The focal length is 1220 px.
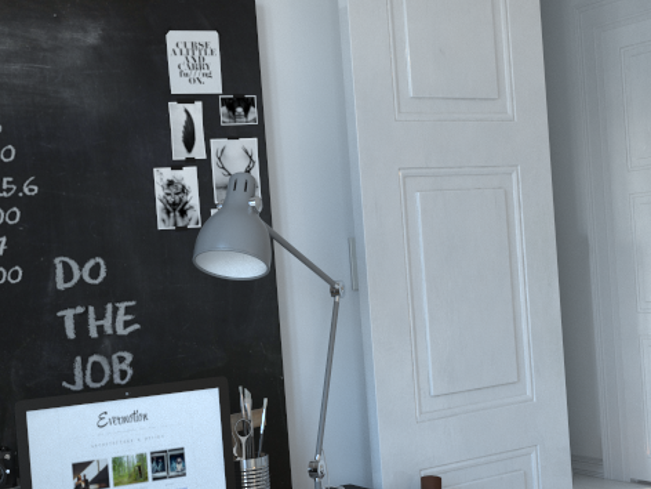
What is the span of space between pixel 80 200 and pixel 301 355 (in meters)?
0.69

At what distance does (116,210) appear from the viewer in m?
2.68

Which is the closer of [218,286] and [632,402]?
[218,286]

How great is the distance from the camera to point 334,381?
3014 mm

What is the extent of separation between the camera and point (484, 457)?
3.09m

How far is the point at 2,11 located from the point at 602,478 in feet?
16.3

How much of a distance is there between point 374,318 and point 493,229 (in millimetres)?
458

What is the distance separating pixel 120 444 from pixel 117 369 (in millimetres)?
371

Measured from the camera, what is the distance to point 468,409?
10.0 feet

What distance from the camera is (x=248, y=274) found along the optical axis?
240cm

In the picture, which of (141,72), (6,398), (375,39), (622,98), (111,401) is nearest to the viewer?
(111,401)

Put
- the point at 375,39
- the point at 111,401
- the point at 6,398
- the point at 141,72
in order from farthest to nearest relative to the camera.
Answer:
the point at 375,39 → the point at 141,72 → the point at 6,398 → the point at 111,401

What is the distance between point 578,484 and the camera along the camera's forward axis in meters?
6.57

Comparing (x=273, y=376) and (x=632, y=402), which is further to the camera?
(x=632, y=402)

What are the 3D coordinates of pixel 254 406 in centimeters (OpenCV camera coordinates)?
(-16, 38, 283)

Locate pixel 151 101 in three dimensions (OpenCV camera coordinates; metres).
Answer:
(-0.39, -0.32, 2.73)

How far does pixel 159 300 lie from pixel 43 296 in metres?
0.27

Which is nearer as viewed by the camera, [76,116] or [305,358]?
[76,116]

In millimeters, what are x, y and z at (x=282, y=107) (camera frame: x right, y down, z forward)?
(-107, -330, 2974)

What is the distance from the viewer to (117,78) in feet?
8.84

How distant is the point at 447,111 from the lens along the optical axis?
307cm

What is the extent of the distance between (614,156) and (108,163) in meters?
4.33

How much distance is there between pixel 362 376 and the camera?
3.06m
